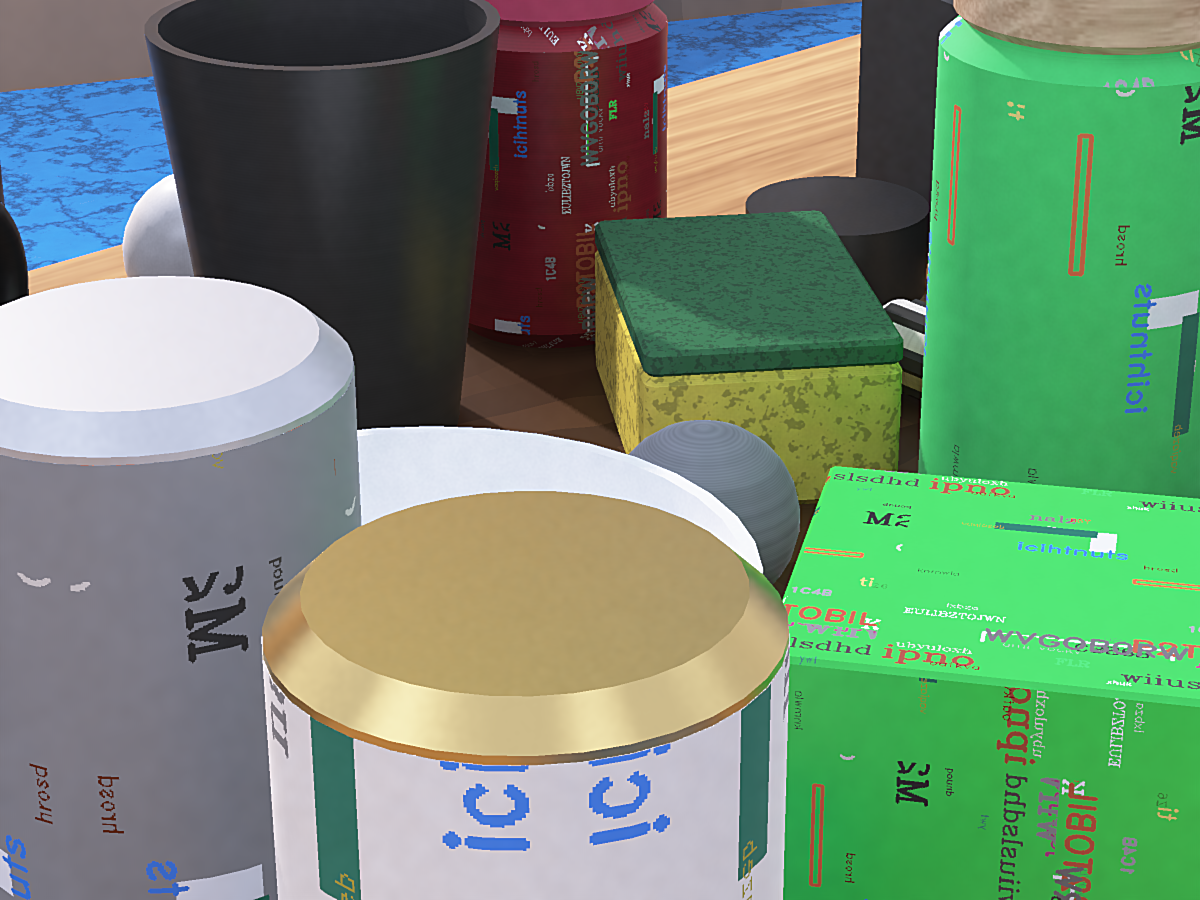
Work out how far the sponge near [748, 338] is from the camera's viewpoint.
22.9 inches.
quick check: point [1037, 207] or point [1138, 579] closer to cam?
Point [1138, 579].
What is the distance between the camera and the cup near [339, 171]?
22.7 inches.
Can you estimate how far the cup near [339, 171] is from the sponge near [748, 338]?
3.8 inches.
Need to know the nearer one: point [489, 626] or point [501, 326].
Point [489, 626].
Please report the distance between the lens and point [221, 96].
22.5 inches.
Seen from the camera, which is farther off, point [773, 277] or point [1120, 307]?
Point [773, 277].
